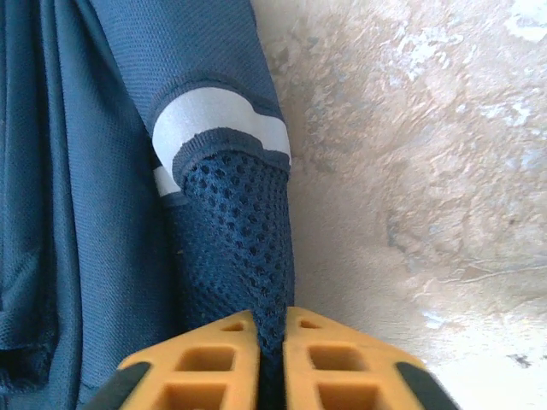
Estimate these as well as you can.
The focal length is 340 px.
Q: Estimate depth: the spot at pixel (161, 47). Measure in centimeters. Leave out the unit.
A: 8.6
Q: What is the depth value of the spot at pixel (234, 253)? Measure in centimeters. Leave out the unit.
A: 7.7
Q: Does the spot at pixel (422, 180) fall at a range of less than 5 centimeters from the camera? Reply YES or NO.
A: NO
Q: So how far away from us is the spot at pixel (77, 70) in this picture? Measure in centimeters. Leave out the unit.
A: 10.2
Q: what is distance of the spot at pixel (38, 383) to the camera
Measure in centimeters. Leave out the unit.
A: 11.1
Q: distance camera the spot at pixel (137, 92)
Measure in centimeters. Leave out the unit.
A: 9.0
